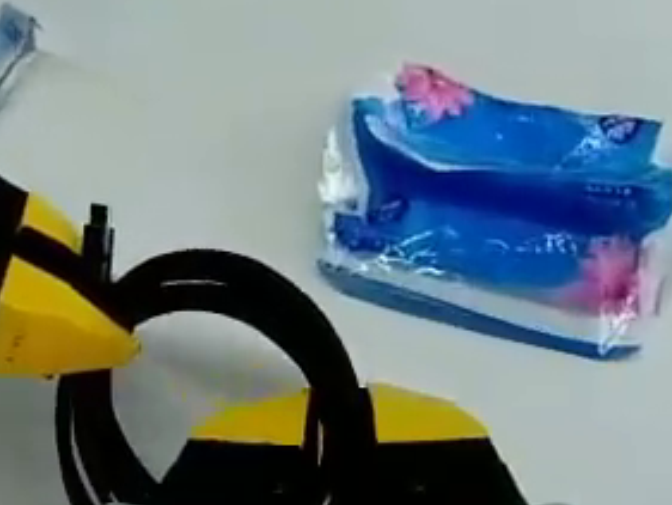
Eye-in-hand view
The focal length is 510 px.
Find the distance between the point at 503,353 and the point at 58,111. Use m. Round it. Number only.
0.27

Find the depth of the point at 22,345. Use m. Round it. Number only.
0.10

How far apart, point to point, are the point at 465,183 and the point at 613,264? Use m. Round it. Number only.
0.06

Between the point at 369,403 and the point at 58,111, which is further from where the shot was taken?
point at 58,111

Looking at this photo, what's the depth of the point at 347,63? Use m. Round it. Number only.
0.25

What's the camera's distance to the point at 465,183? Use m. Round it. Number only.
0.18

For this image, determine the depth of the point at 503,353. Use m. Round it. Number only.
0.17

How far is the point at 613,264 from where the picture was taken? Use m. Round it. Number only.
0.17

